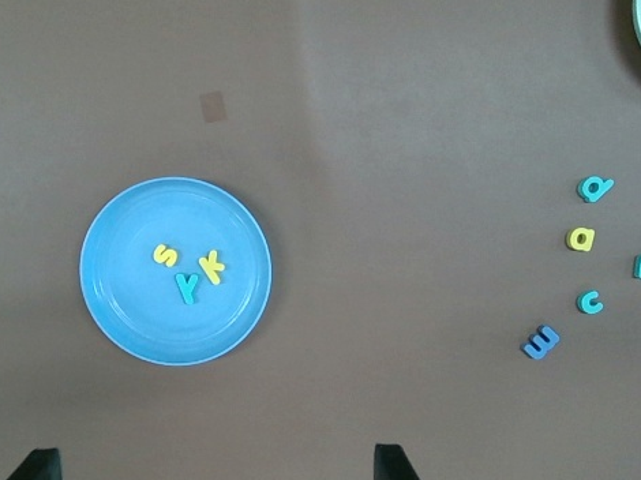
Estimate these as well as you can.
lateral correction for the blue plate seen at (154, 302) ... Left.
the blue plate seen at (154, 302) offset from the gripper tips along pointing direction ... 40 cm.
